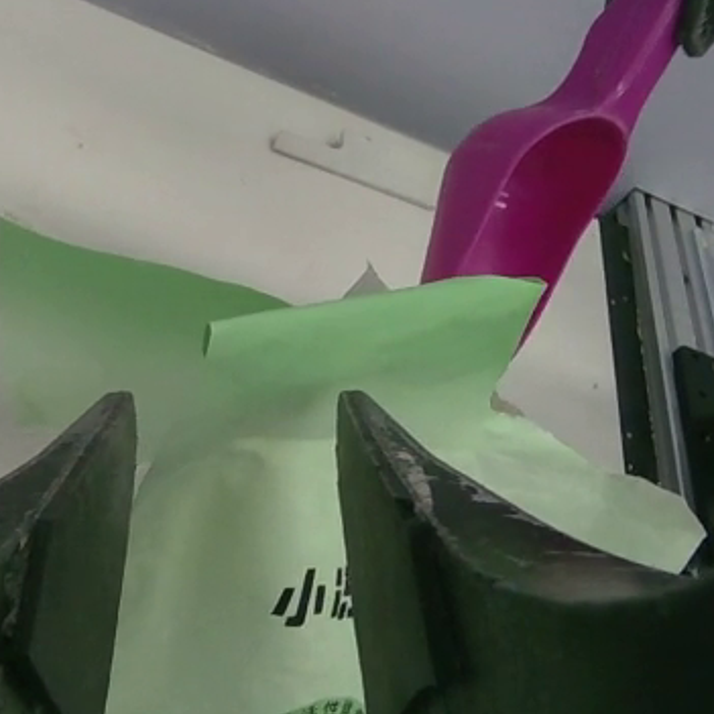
(1) How big is the sideways gap from the hand to the scoop, and which way in cm?
Solution: 10.2 centimetres to the right
(2) How much approach distance remains between the fingertips and the scoop in cm?
Solution: 12.7 centimetres
(3) Fingertips to the pale green bag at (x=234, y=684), what's the distance in cm?
Solution: 7.3 centimetres
